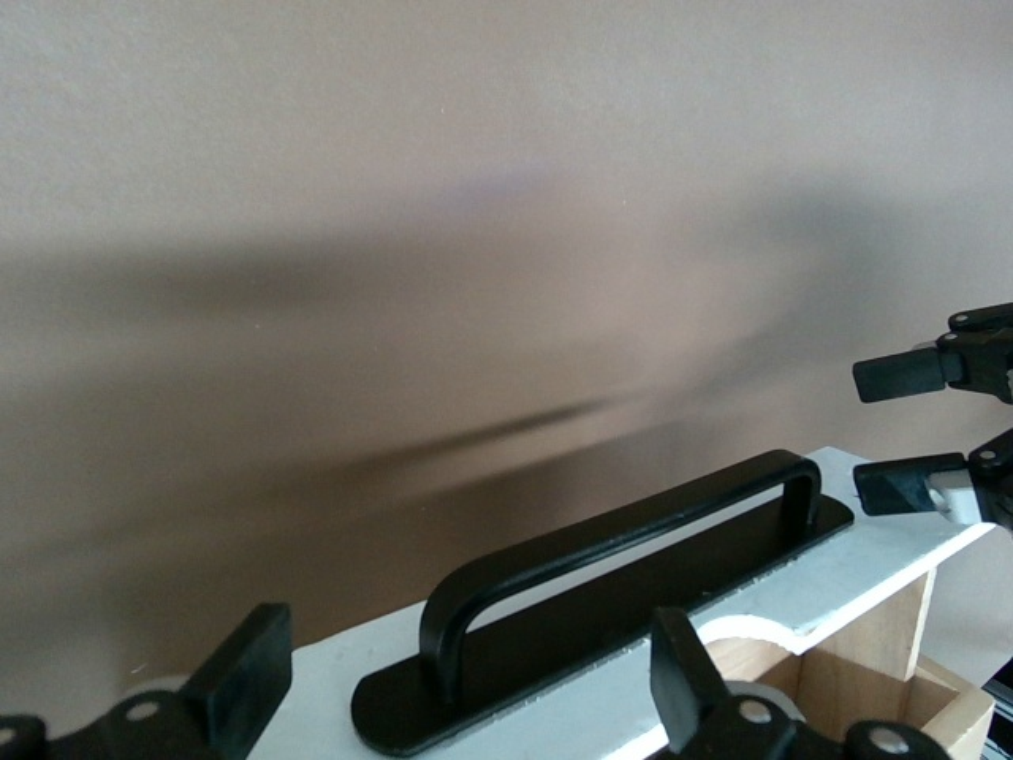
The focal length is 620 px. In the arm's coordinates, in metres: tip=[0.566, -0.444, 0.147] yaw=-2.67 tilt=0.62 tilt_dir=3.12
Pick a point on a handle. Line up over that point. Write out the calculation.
Handle: at (618, 573)
Spot straight below the gripper: (456, 598)
Error right in the picture: about 0.070 m
Error up in the picture: about -0.029 m, ignoring height (the point only appears above the landing spot because of the viewpoint)
Picture right, in the arm's axes = (cos(yaw), sin(yaw)) = (cos(-2.67), sin(-2.67)) = (-0.891, -0.454)
Picture up, in the arm's axes = (-sin(yaw), cos(yaw)) = (0.454, -0.891)
Move = error right * picture right + error up * picture up = 0.070 * (-0.891, -0.454) + (-0.029) * (0.454, -0.891) = (-0.076, -0.006) m
New position = tip + move = (0.566, -0.444) + (-0.076, -0.006) = (0.490, -0.450) m
Distance to move = sqrt((-0.076)^2 + (-0.006)^2) = 0.076 m
Lined up already (within 0.02 m)? 0.076 >= 0.02, so no
